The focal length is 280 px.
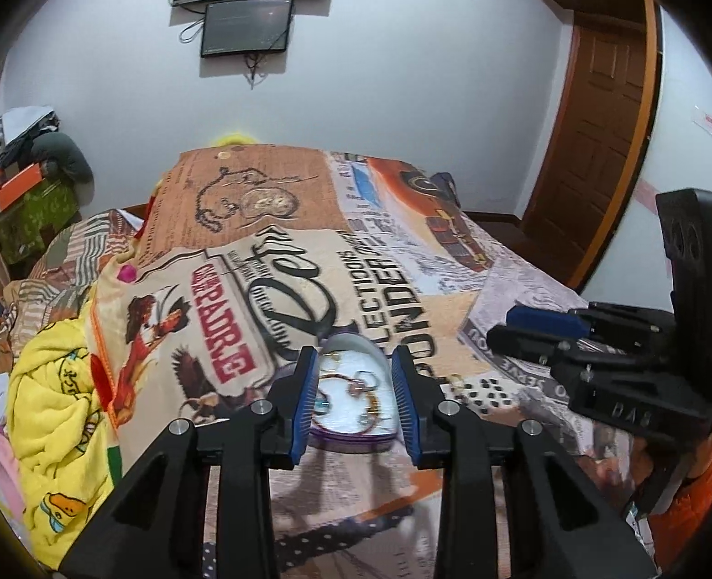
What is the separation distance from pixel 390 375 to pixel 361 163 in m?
0.666

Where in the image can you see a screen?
[245, 26]

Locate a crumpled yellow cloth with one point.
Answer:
(54, 400)

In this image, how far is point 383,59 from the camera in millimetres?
1059

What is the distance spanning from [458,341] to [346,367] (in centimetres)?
14.1

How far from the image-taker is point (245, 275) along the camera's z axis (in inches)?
12.02

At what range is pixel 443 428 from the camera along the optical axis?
73 millimetres

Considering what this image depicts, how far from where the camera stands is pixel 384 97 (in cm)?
121.2

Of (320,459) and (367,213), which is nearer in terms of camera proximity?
(320,459)

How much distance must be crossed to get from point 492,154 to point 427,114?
2.014ft

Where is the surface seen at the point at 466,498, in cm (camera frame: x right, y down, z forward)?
(2.5, 4.7, 4.7)

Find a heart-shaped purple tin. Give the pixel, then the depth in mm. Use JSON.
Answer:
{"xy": [356, 436], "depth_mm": 179}

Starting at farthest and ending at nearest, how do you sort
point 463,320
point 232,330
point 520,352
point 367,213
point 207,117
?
1. point 207,117
2. point 367,213
3. point 463,320
4. point 232,330
5. point 520,352

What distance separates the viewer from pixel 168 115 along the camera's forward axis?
92.8 centimetres

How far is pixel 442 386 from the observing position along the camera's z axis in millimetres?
257

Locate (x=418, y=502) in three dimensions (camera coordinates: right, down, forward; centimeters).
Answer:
(4.6, 15.8, 16.0)

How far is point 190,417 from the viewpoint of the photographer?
194mm

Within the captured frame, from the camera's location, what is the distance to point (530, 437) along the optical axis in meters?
0.061

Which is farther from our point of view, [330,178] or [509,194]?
[509,194]

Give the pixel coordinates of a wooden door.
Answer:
[598, 126]

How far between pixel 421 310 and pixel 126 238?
2.787ft
